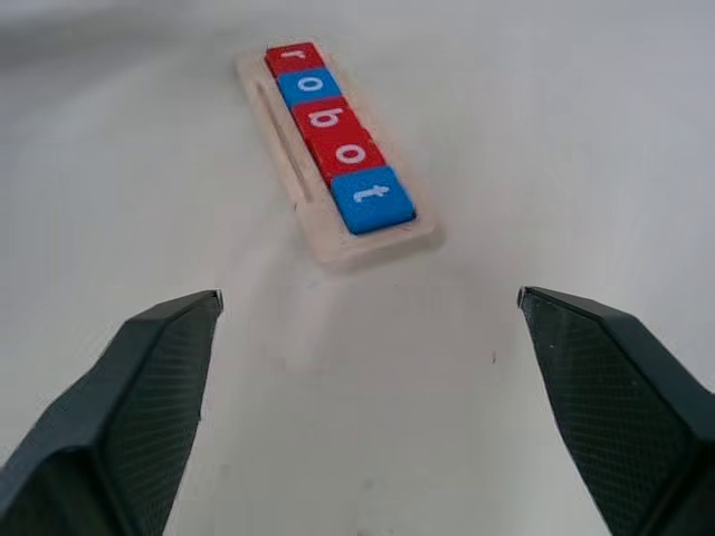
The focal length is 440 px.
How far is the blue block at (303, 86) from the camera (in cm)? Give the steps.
Physical span ≈ 2.9 cm
Endpoints: (282, 92), (333, 80)
Span in pixels = √((333 − 282)² + (92 − 80)²) = 52 px
Depth = focal length × physical span ÷ span in pixels = 440 × 2.9 ÷ 52 = 24.5 cm
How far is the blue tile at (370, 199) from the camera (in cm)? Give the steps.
Physical span ≈ 3.0 cm
Endpoints: (338, 208), (403, 190)
Span in pixels = √((403 − 338)² + (208 − 190)²) = 67 px
Depth = focal length × physical span ÷ span in pixels = 440 × 3.0 ÷ 67 = 19.7 cm
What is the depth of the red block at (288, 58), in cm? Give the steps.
Physical span ≈ 3.1 cm
Endpoints: (267, 64), (317, 52)
Span in pixels = √((317 − 267)² + (64 − 52)²) = 51 px
Depth = focal length × physical span ÷ span in pixels = 440 × 3.1 ÷ 51 = 26.7 cm
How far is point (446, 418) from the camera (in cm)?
14.6
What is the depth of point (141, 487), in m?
0.06
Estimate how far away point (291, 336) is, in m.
0.17
